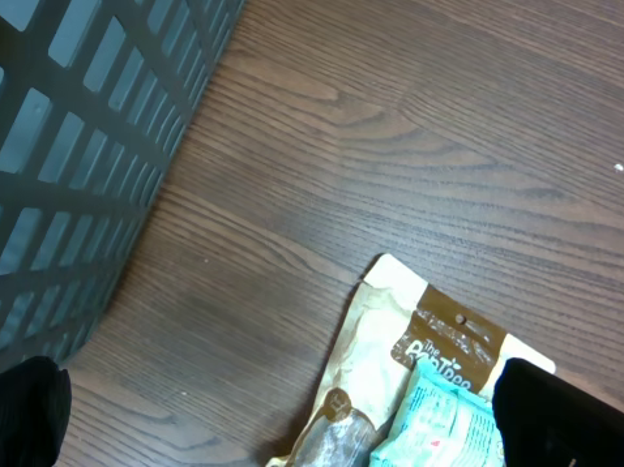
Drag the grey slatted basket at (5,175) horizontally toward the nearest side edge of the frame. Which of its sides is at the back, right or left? right
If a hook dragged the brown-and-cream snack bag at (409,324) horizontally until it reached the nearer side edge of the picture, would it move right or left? right
